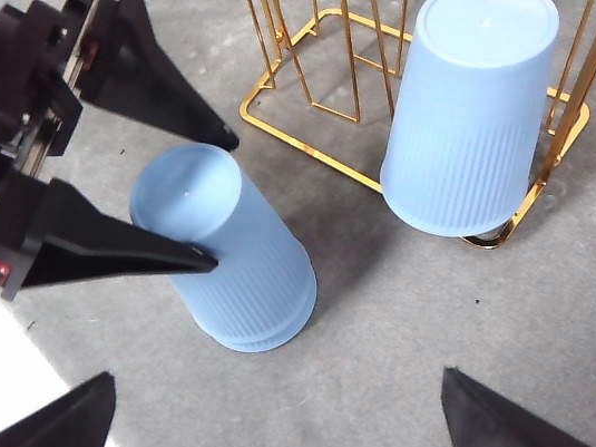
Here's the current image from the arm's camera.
Would the tool's pointing direction hit within 3 centimetres of the blue cup at (194, 197)? Reply YES or NO.
NO
what depth is the blue cup at (194, 197) at
Answer in cm. No need to be exact. Say it as you would aloud.
twenty-two centimetres
